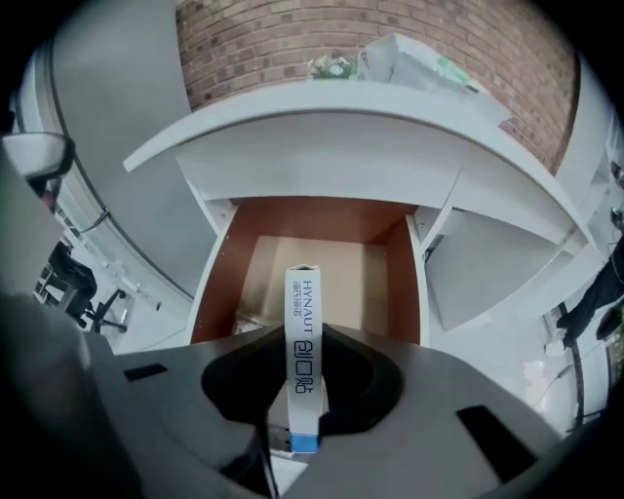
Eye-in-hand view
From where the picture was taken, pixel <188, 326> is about fifteen centimetres away.
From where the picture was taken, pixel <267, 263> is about twenty-nine centimetres away.
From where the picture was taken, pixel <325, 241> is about twenty-nine centimetres away.
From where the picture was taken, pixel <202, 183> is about fifteen centimetres away.
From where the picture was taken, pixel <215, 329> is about nineteen centimetres away.
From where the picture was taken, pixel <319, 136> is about ten centimetres away.
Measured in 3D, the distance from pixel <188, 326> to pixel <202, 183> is nineteen centimetres.
